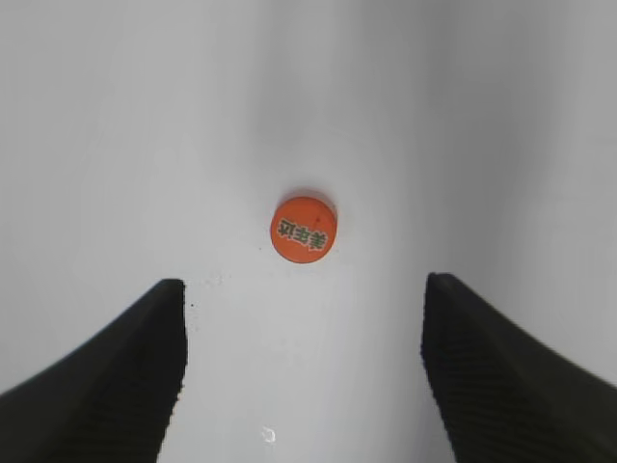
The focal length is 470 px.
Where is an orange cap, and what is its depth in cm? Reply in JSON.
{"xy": [303, 229], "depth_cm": 20.0}
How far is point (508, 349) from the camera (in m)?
0.084
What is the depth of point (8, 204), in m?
0.222
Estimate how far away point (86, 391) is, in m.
0.072
